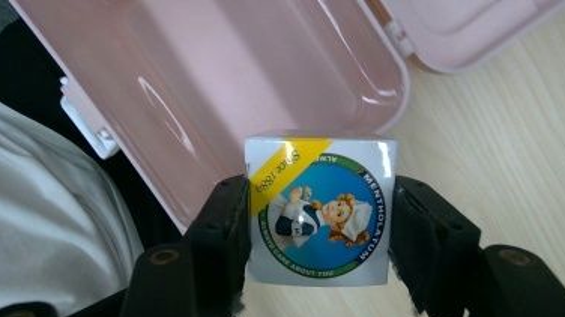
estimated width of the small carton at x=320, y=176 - 3.5 centimetres
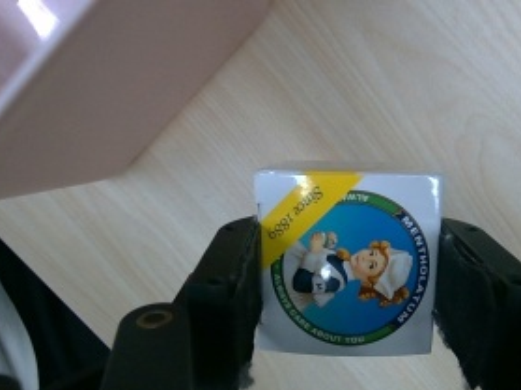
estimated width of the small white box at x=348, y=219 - 3.6 centimetres
